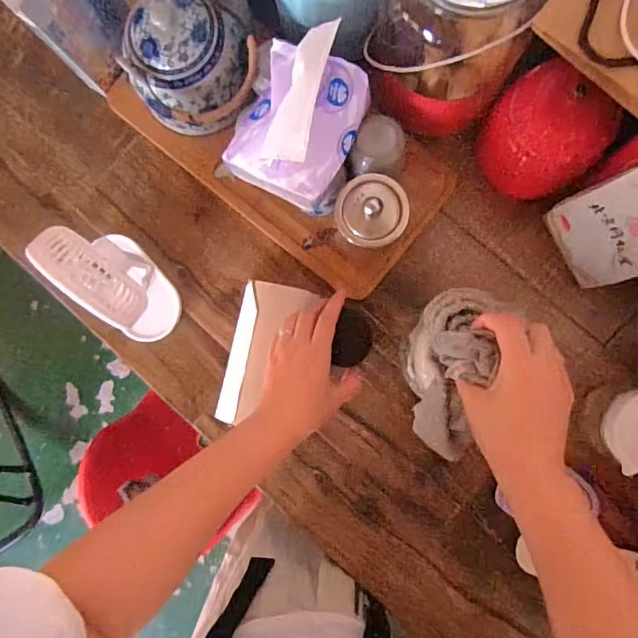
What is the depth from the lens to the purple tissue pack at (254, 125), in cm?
46.4
